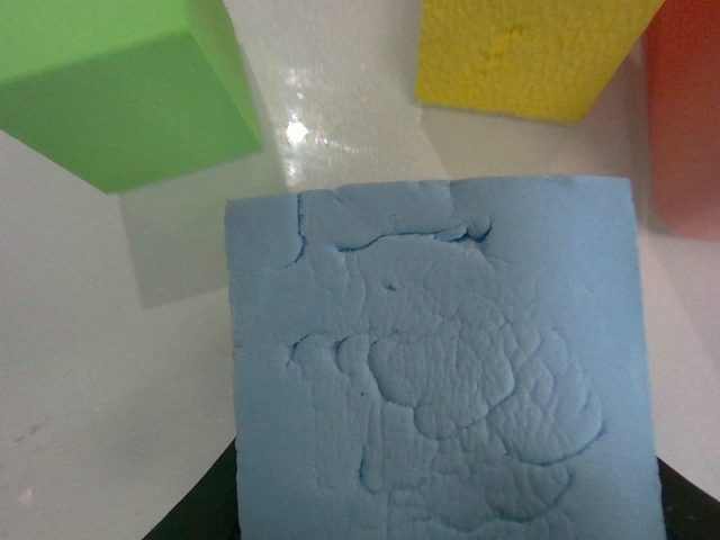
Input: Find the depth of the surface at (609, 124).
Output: The camera is 16.9 centimetres from the surface at (609, 124).
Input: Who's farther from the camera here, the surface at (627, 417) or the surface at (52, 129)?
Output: The surface at (52, 129) is further away.
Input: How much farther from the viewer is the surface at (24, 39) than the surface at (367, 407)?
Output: Estimated 5.0 centimetres.
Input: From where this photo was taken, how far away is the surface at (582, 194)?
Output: I'd say 6.6 centimetres.
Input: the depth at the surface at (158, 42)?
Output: The depth is 11.1 centimetres.
